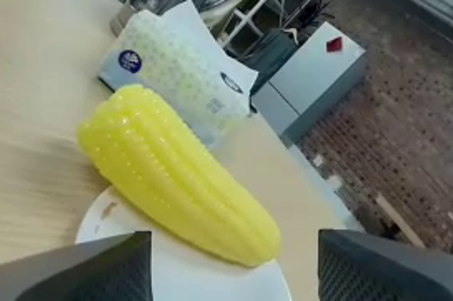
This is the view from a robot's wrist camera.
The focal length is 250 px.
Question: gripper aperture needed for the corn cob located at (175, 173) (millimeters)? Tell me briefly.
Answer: Approximately 46 mm.

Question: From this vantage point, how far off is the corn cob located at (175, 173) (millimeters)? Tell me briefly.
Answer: 118 mm or so.

